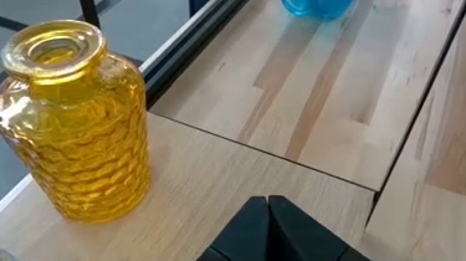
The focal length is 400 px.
longest dimension the amber vase
No need to be exact. Say it as you would aloud.
Answer: eleven centimetres
How much is the width of the amber vase? No need to be exact. Say it as you would aloud.
Answer: seven centimetres
Please tell me the depth of the amber vase as seen from the camera. No need to be exact. Say it as you would aloud.
Answer: eighteen centimetres
